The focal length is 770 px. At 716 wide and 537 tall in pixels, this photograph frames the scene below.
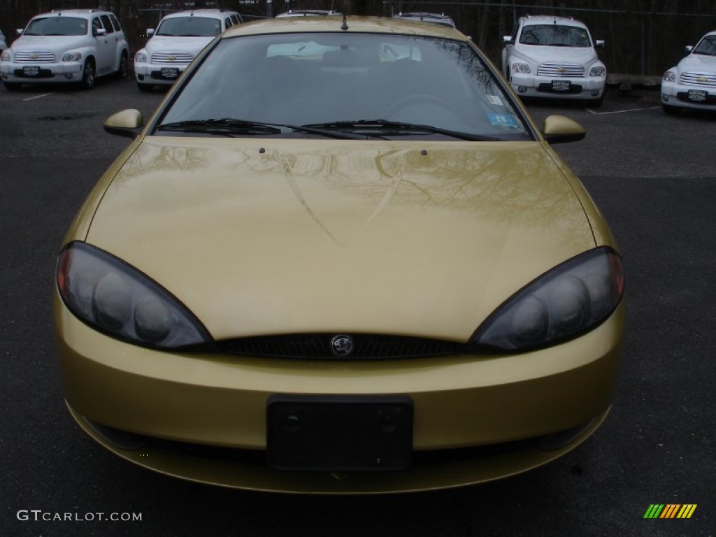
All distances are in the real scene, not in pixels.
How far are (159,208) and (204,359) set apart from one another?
2.19 ft

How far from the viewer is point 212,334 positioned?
6.59ft

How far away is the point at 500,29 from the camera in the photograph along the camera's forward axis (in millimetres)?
23500

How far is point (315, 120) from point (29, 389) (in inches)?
62.9

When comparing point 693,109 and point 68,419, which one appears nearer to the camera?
point 68,419

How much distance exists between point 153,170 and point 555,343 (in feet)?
5.08

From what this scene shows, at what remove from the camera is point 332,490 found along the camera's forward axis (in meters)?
2.04

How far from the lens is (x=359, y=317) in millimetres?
1999

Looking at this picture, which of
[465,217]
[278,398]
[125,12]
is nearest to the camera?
[278,398]

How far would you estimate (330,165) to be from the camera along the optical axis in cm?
275

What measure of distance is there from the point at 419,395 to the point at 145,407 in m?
0.71

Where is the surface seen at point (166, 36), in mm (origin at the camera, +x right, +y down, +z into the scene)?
(-3817, -4640, 15328)

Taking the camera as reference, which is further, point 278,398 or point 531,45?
point 531,45

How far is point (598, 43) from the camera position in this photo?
1512 centimetres

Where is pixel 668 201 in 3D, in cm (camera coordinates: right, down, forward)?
(271, -58, 670)

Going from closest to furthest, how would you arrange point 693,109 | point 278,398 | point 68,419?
1. point 278,398
2. point 68,419
3. point 693,109

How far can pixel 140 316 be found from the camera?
6.83 feet

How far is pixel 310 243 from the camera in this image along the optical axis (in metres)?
2.22

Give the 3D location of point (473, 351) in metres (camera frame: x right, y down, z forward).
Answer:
(0.31, 0.22, 2.04)

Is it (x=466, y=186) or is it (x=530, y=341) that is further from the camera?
(x=466, y=186)

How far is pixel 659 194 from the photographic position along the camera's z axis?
6965mm

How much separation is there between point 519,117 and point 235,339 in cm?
190

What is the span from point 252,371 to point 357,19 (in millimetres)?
2637
